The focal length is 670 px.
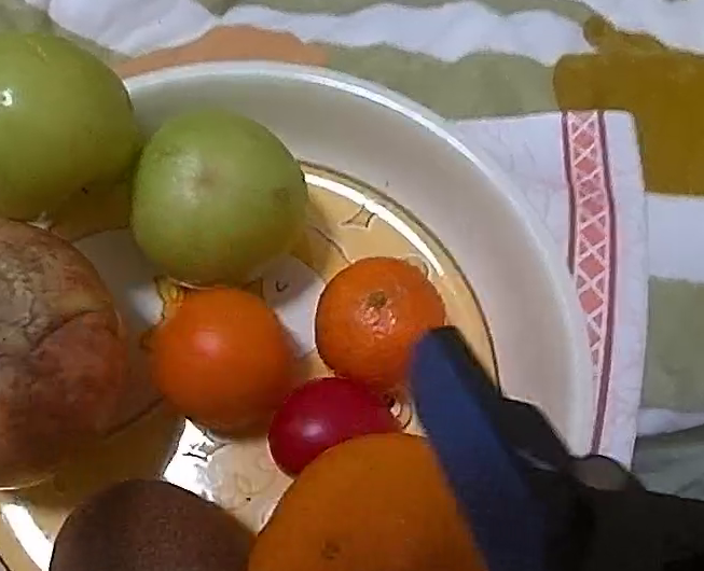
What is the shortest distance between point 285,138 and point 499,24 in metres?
0.286

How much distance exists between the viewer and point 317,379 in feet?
0.575

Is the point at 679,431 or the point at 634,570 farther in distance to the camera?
the point at 679,431

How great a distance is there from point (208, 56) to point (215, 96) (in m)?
0.262

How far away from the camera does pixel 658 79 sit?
37.4 centimetres

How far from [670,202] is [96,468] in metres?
0.314

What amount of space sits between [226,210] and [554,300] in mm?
91

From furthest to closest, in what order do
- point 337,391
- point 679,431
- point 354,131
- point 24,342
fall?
1. point 679,431
2. point 354,131
3. point 337,391
4. point 24,342

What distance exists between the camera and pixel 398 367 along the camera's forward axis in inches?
6.80

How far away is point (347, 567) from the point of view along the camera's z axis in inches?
4.63

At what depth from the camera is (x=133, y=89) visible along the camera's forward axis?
19.8 centimetres

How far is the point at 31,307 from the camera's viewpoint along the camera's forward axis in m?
0.139

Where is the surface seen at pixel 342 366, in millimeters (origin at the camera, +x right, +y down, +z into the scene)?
(-2, 22, 177)

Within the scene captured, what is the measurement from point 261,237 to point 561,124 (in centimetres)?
14.3

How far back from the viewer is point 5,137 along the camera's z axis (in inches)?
5.84

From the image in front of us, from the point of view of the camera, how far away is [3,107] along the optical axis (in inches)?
5.82

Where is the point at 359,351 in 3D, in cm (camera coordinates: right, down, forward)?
(0.2, 1.7, 17.3)

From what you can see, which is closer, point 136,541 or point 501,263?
point 136,541

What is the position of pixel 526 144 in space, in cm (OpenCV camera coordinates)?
(7.0, -5.1, 24.9)

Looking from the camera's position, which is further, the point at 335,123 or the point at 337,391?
the point at 335,123

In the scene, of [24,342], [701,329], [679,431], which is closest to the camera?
[24,342]

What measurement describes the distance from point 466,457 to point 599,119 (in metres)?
0.196

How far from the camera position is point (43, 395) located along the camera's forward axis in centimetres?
13.3
